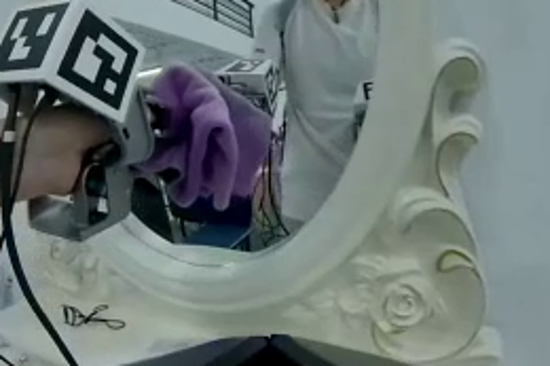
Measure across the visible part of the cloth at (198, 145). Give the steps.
Actual size ≈ 13.9 cm
Opposite edges: (172, 198), (228, 87)
Size in the image = √((228 − 172)² + (198 − 87)²) = 124 px
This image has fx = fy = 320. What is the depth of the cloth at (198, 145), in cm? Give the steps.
Distance = focal length × actual size ÷ size in the image = 320 × 13.9 ÷ 124 = 35.9 cm
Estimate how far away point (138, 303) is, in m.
0.43
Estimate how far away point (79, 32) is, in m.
0.17
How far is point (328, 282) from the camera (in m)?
0.33
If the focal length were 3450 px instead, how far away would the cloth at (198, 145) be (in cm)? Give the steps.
Distance = focal length × actual size ÷ size in the image = 3450 × 13.9 ÷ 124 = 386.7 cm
